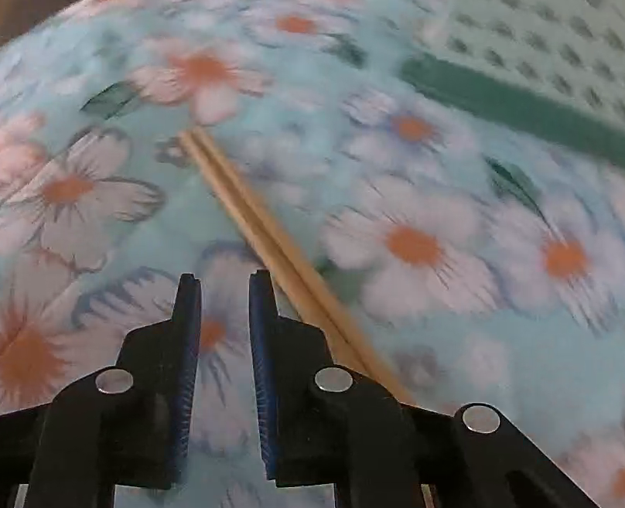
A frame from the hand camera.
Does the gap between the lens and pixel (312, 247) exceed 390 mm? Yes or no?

No.

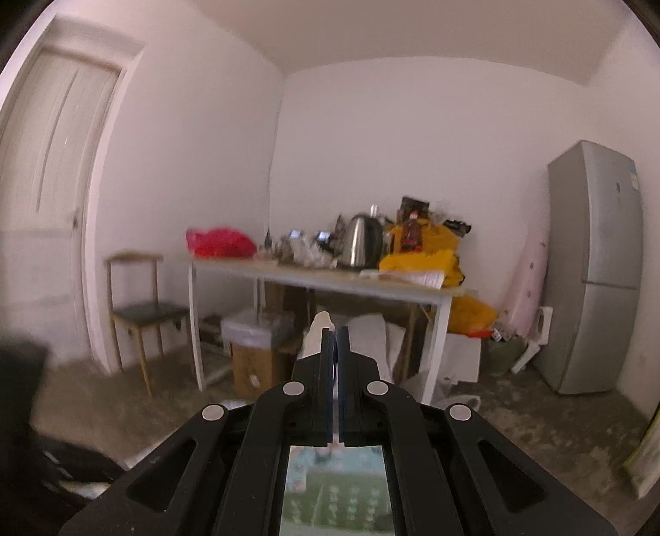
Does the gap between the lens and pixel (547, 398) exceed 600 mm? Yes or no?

Yes.

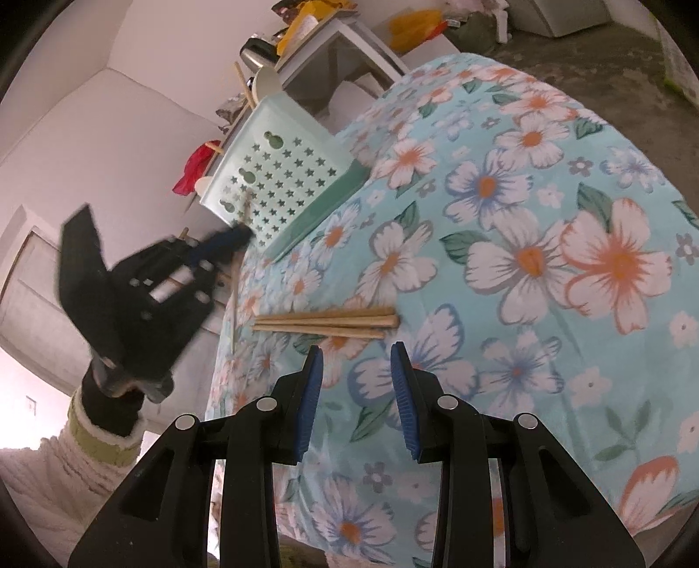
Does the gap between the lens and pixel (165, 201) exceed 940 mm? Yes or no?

Yes.

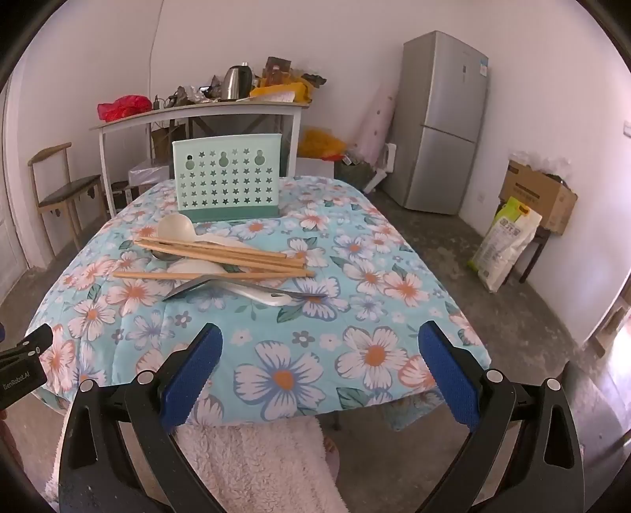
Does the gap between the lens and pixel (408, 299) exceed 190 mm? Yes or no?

Yes.

